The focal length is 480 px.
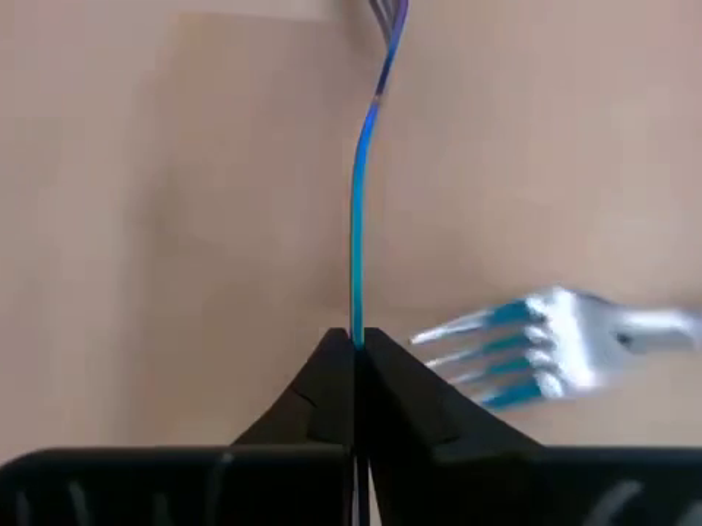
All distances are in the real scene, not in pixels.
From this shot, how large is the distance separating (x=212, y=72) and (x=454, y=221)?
0.074 m

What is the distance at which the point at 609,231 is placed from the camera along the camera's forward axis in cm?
13.2

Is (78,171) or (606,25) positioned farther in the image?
(606,25)

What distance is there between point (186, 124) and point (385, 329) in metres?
0.073

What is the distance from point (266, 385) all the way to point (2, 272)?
71mm

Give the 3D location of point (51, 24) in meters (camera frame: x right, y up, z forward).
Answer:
(-0.077, 0.062, 0.116)

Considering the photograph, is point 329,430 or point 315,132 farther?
point 315,132

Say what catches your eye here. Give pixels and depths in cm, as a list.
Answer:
- slim blue-handled utensil [357,205]: 12.2 cm

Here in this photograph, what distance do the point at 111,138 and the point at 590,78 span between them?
12.9 centimetres

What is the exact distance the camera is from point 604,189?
13.3 centimetres

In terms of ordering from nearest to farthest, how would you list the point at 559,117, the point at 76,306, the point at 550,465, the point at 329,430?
the point at 550,465
the point at 329,430
the point at 76,306
the point at 559,117

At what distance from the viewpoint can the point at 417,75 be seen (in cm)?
12.8

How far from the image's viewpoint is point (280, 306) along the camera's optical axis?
119mm

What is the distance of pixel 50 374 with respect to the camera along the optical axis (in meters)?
0.110

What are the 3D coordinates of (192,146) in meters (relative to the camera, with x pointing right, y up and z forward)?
(-0.041, 0.030, 0.119)

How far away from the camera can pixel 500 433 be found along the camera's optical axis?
0.207 feet

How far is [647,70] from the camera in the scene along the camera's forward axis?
13.7 cm

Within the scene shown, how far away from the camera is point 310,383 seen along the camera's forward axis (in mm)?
76
